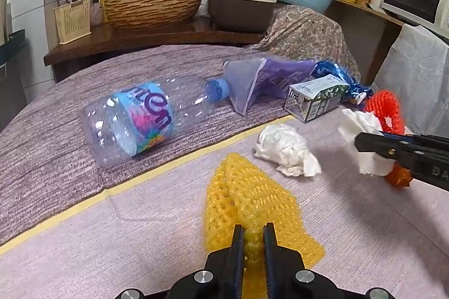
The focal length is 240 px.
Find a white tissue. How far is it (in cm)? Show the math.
Pixel: (280, 143)
Edge pixels: (260, 133), (320, 171)
Apparent span = sqrt((320 - 260)^2 + (171 - 133)^2) = 71 px
Physical span: about 8.0 cm
Depth = focal length * physical span / apparent span = 240 * 8.0 / 71 = 27.0 cm
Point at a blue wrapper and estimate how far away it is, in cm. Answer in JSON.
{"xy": [358, 92], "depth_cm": 38.4}
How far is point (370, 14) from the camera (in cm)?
90.2
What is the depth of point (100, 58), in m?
0.621
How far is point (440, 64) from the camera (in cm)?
57.0
